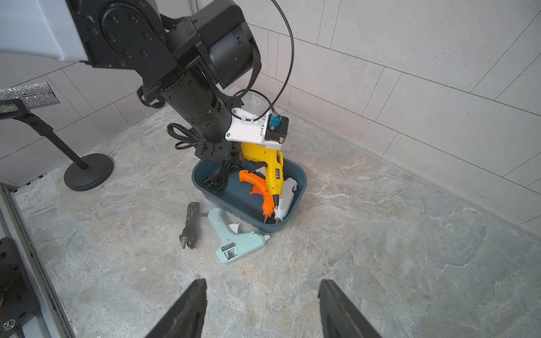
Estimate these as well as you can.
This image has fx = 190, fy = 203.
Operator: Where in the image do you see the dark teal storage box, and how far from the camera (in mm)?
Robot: (234,195), 480 mm
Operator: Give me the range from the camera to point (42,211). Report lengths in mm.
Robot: ~471 mm.
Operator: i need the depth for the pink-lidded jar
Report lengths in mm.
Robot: The camera can't see the pink-lidded jar from here.
